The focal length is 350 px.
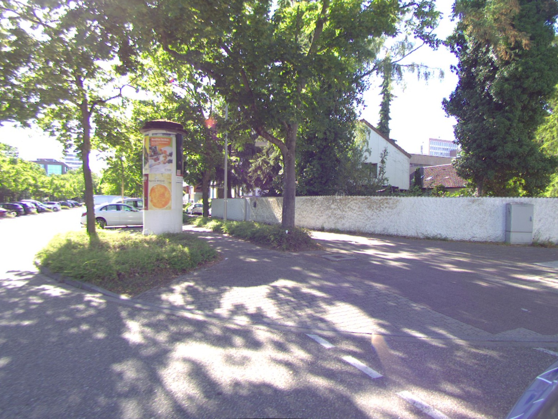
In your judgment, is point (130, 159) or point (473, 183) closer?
point (473, 183)

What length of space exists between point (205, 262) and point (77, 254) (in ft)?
8.92

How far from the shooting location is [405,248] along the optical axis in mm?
10463

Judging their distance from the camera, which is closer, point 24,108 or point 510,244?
point 24,108

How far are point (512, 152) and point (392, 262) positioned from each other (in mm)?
8144

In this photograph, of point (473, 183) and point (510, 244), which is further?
point (473, 183)

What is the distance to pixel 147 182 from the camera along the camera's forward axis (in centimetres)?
1180

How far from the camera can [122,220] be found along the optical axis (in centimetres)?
2009

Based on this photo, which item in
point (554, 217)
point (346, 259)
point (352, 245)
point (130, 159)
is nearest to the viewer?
point (346, 259)

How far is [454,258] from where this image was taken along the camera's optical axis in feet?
29.4

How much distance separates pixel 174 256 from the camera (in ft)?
23.9

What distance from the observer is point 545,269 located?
7.75 meters

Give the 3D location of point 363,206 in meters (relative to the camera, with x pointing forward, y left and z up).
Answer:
(14.66, -3.56, 0.12)

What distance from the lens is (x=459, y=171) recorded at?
580 inches

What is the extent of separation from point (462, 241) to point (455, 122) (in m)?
6.13

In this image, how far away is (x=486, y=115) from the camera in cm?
1367

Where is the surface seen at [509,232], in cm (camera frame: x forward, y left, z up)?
(1274, -832, -79)

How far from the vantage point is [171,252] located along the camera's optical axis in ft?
24.3

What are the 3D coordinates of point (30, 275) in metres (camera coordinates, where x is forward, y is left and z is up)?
(6.96, 5.09, -1.29)

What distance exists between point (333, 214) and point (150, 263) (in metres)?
10.2

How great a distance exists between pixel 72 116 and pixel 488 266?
42.2 ft

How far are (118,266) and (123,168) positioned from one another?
18748 millimetres

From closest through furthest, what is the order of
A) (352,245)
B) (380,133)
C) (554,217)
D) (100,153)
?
(352,245) → (554,217) → (100,153) → (380,133)
